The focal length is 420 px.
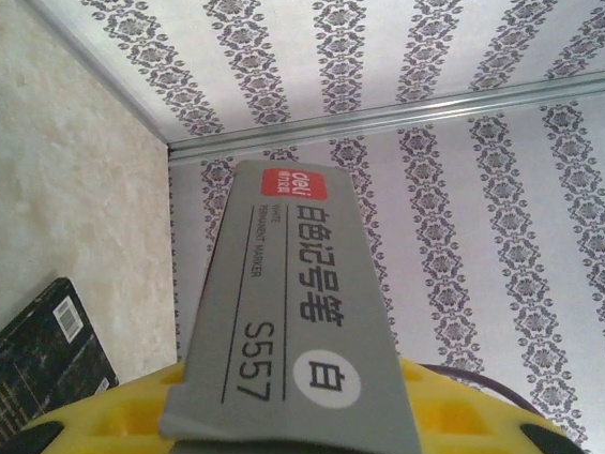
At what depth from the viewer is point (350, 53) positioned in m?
0.64

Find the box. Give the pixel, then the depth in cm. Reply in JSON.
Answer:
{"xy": [290, 318], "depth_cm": 7.1}

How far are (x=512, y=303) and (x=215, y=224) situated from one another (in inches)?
22.07

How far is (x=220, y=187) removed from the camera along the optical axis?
847mm

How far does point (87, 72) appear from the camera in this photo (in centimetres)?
53.3

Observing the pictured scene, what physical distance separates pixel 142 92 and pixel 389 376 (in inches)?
27.63

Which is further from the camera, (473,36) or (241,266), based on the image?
(473,36)

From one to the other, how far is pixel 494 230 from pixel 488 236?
0.01 meters

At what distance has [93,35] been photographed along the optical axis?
0.53m

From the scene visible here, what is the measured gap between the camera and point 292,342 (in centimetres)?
6.7

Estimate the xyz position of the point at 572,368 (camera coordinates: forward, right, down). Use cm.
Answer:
(71.0, 44.6, 23.5)

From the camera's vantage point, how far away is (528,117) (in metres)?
0.81

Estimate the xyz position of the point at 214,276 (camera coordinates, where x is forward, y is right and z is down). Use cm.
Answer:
(7.8, -1.6, 0.9)

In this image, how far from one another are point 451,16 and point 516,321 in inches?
19.87

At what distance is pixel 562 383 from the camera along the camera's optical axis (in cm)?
70.6

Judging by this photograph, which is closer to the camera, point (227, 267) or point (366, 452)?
point (366, 452)

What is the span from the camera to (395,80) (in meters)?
0.73

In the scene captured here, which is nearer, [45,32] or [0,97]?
[0,97]
